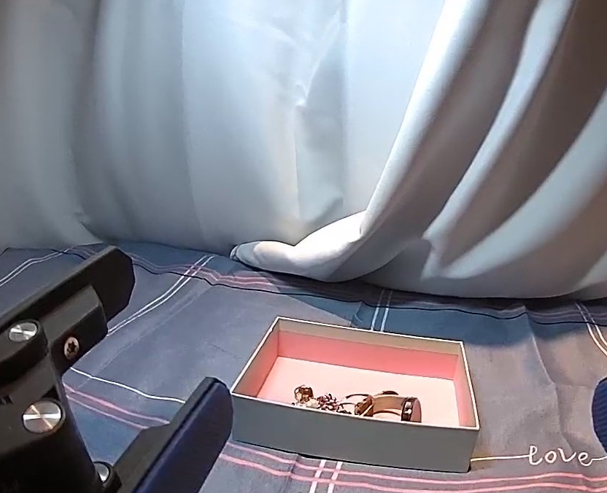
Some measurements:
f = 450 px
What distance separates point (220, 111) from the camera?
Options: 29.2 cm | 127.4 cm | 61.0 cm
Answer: 61.0 cm
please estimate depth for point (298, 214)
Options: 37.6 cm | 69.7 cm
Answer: 69.7 cm
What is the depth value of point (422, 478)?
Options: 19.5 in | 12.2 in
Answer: 12.2 in
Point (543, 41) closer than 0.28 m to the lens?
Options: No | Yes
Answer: No
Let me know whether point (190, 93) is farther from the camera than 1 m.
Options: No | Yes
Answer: No
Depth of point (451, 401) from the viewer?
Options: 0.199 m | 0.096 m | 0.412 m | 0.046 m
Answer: 0.412 m
